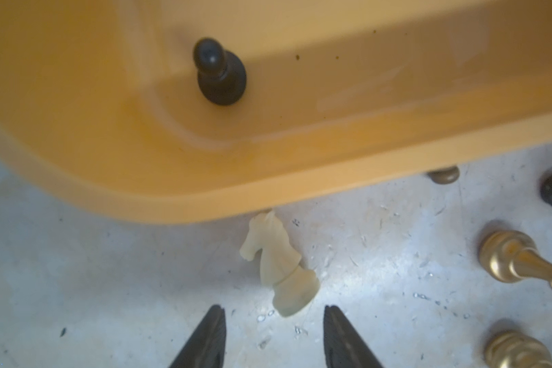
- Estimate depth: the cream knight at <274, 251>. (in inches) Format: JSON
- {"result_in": 4.3}
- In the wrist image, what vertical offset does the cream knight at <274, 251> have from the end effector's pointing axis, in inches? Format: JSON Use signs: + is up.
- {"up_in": 0.5}
